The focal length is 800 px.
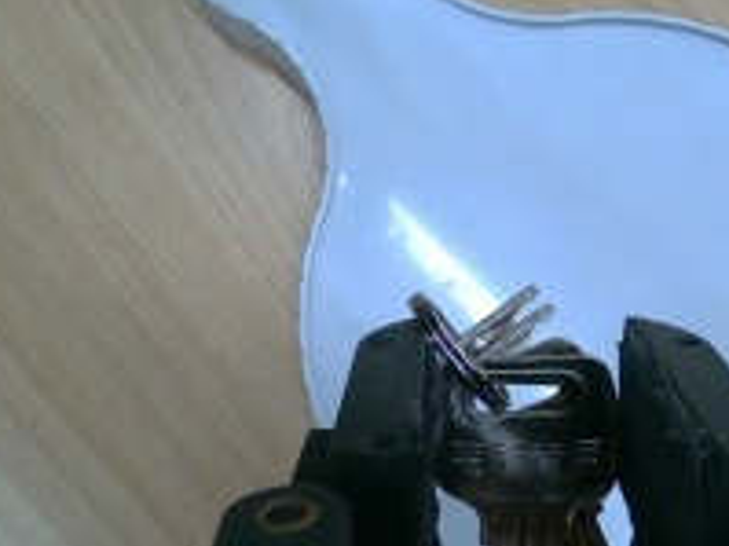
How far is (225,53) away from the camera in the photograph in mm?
249

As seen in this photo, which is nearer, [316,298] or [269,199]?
[316,298]

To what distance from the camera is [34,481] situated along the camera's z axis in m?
0.219

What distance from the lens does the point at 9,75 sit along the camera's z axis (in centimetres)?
25.5

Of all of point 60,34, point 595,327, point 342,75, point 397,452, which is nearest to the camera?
point 397,452

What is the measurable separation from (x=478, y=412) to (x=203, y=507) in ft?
0.443

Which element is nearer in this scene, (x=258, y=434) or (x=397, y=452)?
(x=397, y=452)

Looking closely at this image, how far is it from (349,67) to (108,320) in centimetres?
9.7

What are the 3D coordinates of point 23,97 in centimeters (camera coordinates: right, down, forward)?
(-9.9, -5.1, 25.2)

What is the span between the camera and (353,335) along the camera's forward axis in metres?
0.206

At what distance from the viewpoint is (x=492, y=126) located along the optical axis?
21.9cm

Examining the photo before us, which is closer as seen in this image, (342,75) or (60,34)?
(342,75)

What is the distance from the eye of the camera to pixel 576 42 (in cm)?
22.4

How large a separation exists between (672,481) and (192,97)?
0.201 m

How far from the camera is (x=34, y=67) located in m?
0.255

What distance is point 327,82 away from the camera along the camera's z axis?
226 mm

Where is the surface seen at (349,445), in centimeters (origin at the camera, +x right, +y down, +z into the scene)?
(-0.1, 1.6, 7.5)

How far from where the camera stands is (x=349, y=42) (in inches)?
9.05

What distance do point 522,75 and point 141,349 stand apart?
13.0cm

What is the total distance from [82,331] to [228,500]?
0.206ft

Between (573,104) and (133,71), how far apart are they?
0.129m

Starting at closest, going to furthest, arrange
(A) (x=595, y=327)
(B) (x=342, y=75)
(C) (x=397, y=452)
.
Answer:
(C) (x=397, y=452), (A) (x=595, y=327), (B) (x=342, y=75)

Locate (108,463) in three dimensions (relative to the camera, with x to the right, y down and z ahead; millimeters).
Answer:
(-68, 51, 218)
